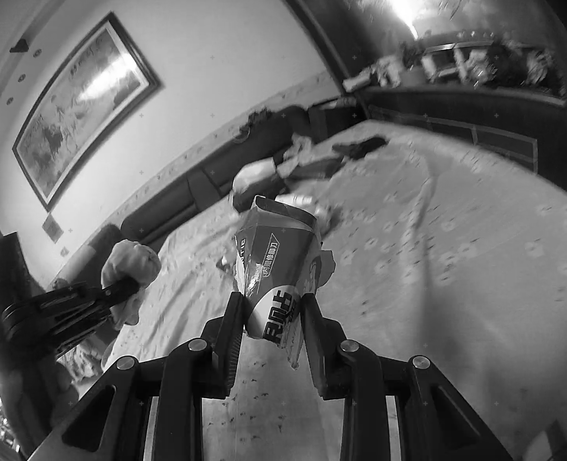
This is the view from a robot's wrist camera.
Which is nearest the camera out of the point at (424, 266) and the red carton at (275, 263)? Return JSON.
{"value": "red carton at (275, 263)"}

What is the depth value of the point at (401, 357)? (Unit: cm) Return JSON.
{"value_cm": 18.0}

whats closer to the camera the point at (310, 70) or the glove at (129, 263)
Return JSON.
{"value": "glove at (129, 263)"}

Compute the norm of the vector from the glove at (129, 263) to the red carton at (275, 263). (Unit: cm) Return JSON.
{"value_cm": 15.2}

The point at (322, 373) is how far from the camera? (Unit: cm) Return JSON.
{"value_cm": 6.8}

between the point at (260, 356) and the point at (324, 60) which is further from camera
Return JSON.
{"value": "point at (324, 60)"}

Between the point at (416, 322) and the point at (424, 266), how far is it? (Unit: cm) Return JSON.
{"value_cm": 7.4}

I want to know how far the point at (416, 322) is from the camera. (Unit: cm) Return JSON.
{"value_cm": 19.9}

